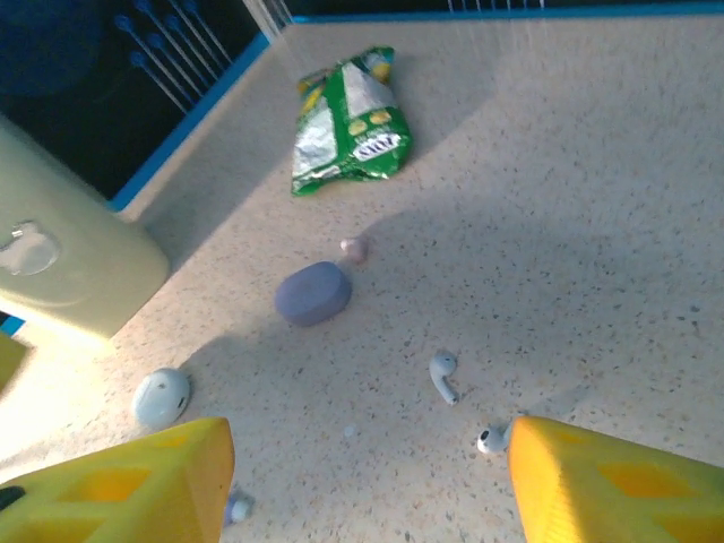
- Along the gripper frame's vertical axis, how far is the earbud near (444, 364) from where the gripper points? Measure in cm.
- Down: 10.3 cm.
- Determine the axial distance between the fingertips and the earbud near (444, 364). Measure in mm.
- Roughly 160 mm.
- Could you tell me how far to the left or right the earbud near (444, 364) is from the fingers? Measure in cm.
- Right: 4.9 cm.
